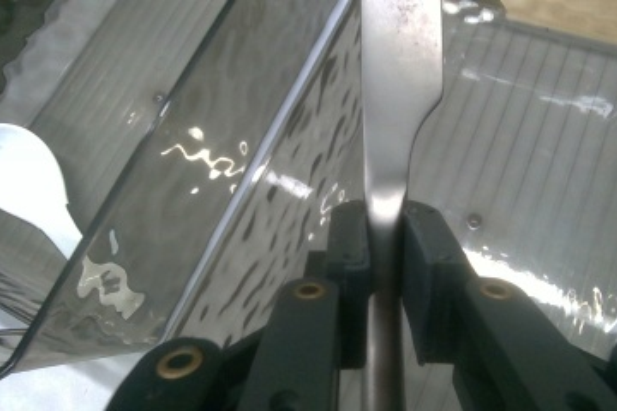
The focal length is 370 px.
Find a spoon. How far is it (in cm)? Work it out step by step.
Pixel: (24, 182)
Endpoints: (12, 214), (54, 155)
Apparent size = √((54 − 12)² + (214 − 155)²) = 72 px
Actual size ≈ 3.7 cm
Depth = focal length × actual size / apparent size = 370 × 3.7 / 72 = 19.0 cm
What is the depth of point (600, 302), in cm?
17.0
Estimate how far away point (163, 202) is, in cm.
15.2
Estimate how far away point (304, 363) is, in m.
0.052
